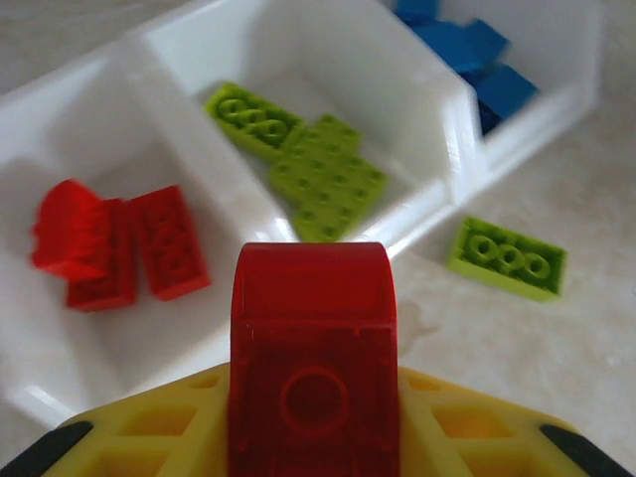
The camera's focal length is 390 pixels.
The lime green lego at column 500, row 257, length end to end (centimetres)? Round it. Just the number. 6
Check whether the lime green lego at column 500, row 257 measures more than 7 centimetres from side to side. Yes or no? No.
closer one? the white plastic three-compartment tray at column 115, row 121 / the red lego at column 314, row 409 red lego
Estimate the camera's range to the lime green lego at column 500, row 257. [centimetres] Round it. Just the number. 23
